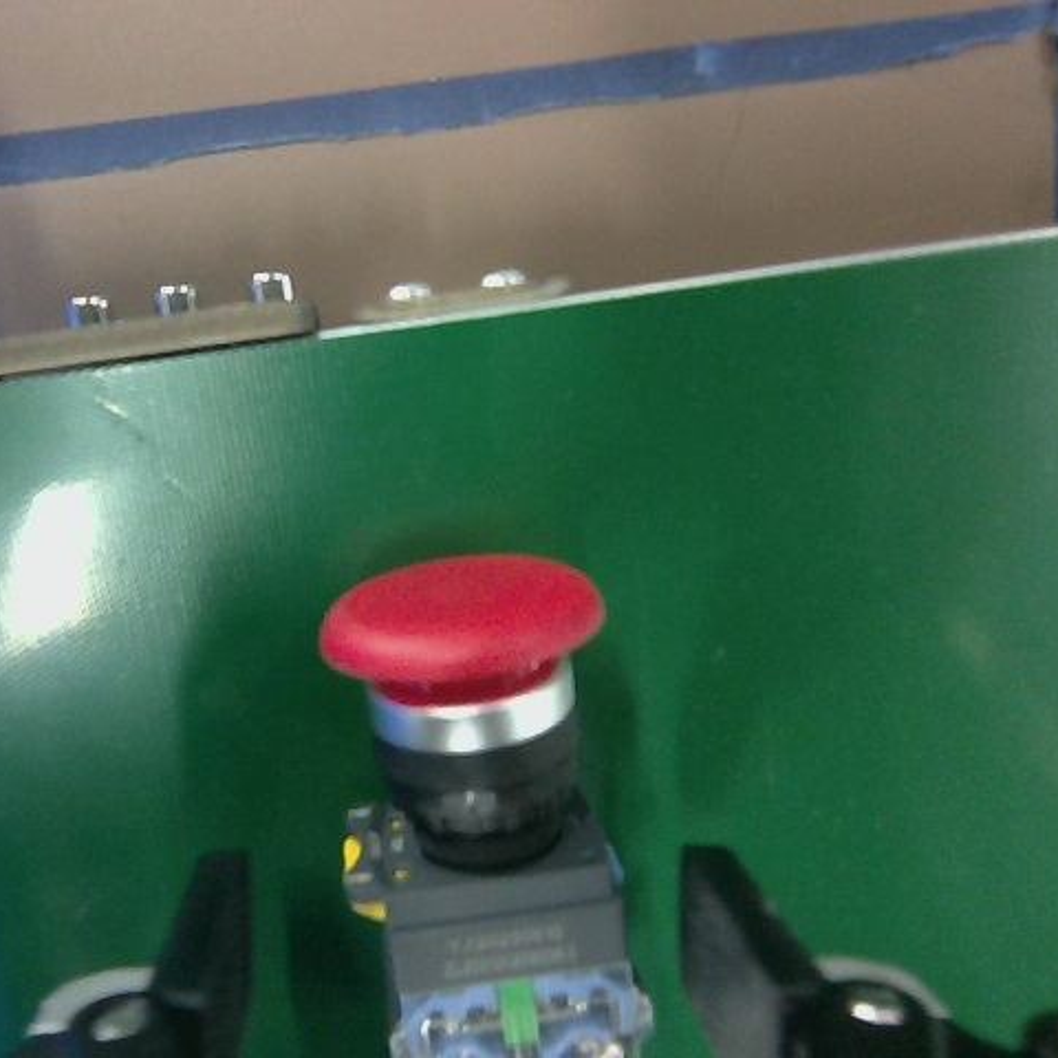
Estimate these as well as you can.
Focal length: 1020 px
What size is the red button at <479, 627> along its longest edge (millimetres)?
approx. 41 millimetres

